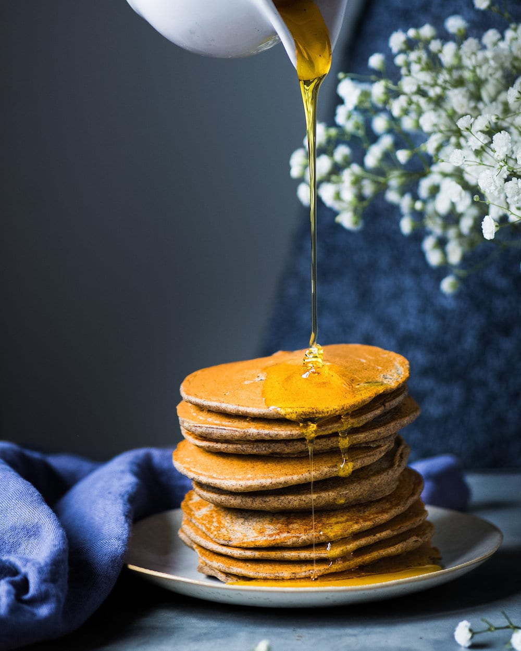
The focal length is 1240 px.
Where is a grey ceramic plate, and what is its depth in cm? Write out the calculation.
Pixel: (186, 579)
Endpoints: (132, 569), (499, 546)
Apparent size = √((499 - 132)² + (569 - 546)²) = 368 px
Real size ≈ 20.2 cm
Depth = focal length · real size / apparent size = 1240 · 20.2 / 368 = 68.1 cm
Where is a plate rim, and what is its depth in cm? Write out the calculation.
Pixel: (338, 588)
Endpoints: (127, 567), (499, 546)
Apparent size = √((499 - 127)² + (567 - 546)²) = 373 px
Real size ≈ 18.9 cm
Depth = focal length · real size / apparent size = 1240 · 18.9 / 373 = 62.8 cm
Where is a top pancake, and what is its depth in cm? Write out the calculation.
Pixel: (294, 388)
Endpoints: (181, 395), (408, 373)
Apparent size = √((408 - 181)² + (395 - 373)²) = 228 px
Real size ≈ 12.1 cm
Depth = focal length · real size / apparent size = 1240 · 12.1 / 228 = 65.8 cm
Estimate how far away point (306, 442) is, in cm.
63.3
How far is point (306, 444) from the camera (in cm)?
63.3
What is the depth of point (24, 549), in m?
0.641
